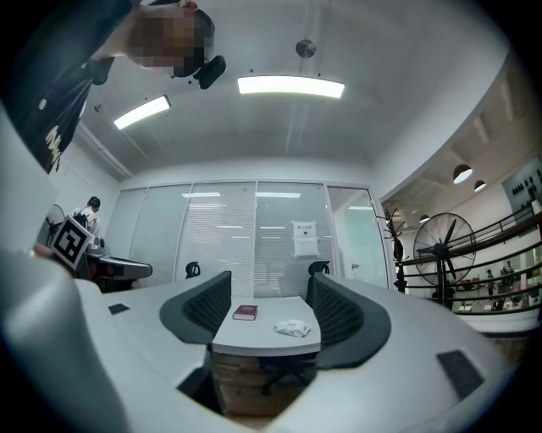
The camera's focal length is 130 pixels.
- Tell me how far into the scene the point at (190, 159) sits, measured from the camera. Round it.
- The camera is 2.2 m from the point at (190, 159).
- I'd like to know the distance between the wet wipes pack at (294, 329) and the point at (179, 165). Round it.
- About 2.9 m.
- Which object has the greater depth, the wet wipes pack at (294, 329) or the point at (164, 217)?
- The point at (164, 217) is the farther one.
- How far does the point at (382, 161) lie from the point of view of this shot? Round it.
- Maybe 1.8 m.
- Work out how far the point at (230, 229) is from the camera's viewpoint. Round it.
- Estimated at 1.7 m.
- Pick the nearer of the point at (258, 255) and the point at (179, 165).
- the point at (258, 255)
